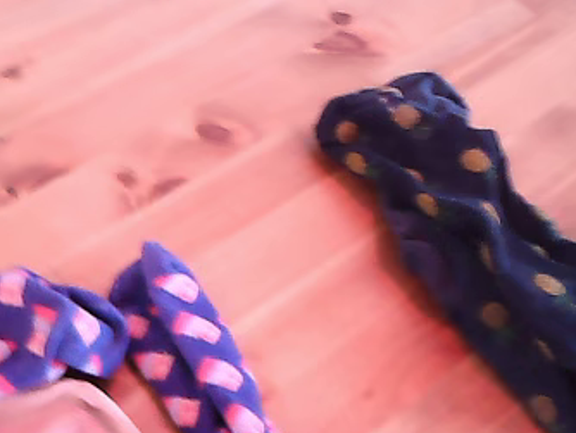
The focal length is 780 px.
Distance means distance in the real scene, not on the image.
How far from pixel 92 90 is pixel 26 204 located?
10.0 centimetres

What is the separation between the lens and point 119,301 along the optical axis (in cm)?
40.8

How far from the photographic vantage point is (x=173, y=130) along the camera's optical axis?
1.650 ft

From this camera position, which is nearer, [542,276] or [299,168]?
[542,276]

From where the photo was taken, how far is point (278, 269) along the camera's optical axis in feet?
1.485

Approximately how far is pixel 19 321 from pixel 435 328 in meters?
0.229

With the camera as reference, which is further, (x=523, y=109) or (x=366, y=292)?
(x=523, y=109)

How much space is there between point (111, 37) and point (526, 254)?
307mm

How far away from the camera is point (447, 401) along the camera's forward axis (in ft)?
1.382

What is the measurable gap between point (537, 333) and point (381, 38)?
0.265 m

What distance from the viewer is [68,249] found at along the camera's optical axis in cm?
43.5

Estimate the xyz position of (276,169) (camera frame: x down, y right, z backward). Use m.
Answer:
(-0.029, -0.007, -0.498)

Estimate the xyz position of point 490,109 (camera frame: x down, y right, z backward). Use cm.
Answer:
(-7.2, 13.8, -56.3)

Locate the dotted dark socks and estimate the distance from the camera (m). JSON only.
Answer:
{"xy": [511, 264], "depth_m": 0.423}

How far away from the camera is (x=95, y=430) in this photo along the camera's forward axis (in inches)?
14.22

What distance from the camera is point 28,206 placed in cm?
44.9

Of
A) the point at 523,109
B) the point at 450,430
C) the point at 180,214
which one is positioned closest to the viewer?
the point at 450,430

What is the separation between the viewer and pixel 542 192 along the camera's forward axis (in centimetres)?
52.5
